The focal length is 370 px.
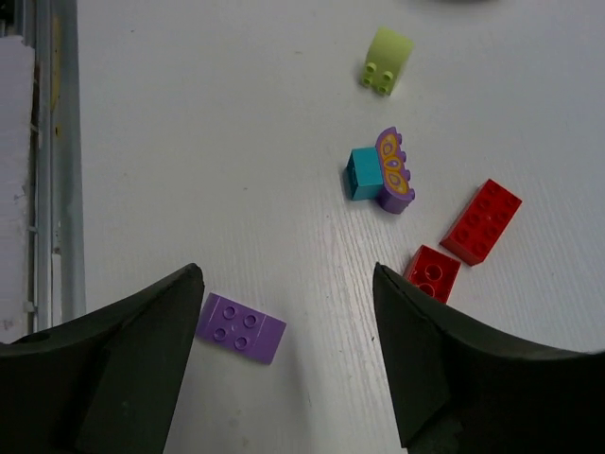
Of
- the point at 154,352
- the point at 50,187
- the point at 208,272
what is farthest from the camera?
the point at 50,187

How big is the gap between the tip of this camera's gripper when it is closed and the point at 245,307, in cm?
12.7

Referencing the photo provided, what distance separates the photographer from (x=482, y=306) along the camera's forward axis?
28.6cm

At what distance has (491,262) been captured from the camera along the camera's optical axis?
29.6 centimetres

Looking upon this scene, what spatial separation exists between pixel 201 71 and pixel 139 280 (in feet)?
0.644

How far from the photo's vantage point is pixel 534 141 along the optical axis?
0.326m

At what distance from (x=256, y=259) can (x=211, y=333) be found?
66mm

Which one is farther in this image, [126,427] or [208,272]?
[208,272]

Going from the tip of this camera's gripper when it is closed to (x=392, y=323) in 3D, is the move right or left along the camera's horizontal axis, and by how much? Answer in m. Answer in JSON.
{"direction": "right", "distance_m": 0.035}

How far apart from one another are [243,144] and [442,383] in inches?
10.93

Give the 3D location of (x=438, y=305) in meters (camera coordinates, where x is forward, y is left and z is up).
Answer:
(0.101, -0.037, -0.020)

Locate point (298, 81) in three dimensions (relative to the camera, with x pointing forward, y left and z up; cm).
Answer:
(33.8, 0.4, 13.8)

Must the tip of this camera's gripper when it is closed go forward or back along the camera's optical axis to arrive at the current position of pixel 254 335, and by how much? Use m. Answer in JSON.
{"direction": "forward", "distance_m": 0.109}

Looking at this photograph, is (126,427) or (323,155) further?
(323,155)

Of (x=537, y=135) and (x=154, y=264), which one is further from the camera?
(x=537, y=135)

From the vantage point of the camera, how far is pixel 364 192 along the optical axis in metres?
0.292

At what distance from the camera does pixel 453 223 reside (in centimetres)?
29.9

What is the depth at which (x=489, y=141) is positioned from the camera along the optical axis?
0.325m

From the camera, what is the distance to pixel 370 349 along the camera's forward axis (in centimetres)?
27.6

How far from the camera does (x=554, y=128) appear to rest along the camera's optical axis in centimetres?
33.0

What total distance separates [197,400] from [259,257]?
0.113 m

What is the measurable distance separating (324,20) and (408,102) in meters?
0.119

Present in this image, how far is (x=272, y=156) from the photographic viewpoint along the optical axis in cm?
31.7

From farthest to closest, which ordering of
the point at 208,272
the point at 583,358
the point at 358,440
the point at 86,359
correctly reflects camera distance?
the point at 208,272, the point at 358,440, the point at 86,359, the point at 583,358

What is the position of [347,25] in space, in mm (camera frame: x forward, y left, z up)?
(357, -43, 202)

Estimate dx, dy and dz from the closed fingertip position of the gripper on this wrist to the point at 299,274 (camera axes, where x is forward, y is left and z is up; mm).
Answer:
(141, -3, -16)

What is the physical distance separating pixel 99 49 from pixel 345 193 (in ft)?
0.881
